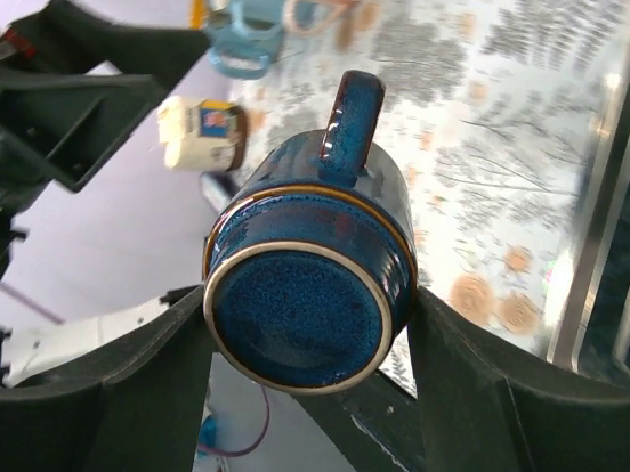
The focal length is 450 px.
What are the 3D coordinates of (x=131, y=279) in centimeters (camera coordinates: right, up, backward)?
(-35.7, -8.6, -87.3)

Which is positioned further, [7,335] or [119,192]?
[119,192]

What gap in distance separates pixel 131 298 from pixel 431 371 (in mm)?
866

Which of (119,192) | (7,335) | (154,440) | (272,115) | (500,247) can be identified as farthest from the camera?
(119,192)

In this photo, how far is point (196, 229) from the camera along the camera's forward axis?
0.913 meters

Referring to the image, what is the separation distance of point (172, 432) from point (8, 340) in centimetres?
55.3

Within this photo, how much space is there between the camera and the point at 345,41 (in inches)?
19.59

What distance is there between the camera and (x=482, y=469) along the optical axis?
79 millimetres

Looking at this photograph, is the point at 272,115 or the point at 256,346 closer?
the point at 256,346

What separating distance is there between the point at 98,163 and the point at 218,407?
29.29 inches

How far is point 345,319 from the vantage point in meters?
0.114

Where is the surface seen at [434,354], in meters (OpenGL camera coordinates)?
(0.030, -0.029, -0.111)

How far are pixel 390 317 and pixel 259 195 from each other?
0.155 feet

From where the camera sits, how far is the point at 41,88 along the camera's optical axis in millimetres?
238

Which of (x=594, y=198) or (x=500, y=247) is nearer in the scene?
(x=594, y=198)

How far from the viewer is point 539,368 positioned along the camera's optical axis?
3.10 inches

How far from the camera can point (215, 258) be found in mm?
123

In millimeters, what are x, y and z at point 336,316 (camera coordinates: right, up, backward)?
(5, -20, -114)

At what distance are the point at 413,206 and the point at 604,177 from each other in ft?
0.547

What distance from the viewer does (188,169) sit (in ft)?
2.434

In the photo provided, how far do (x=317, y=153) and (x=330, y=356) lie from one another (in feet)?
0.200

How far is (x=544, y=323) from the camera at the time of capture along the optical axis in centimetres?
29.7

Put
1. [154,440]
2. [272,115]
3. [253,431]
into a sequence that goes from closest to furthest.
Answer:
1. [154,440]
2. [272,115]
3. [253,431]
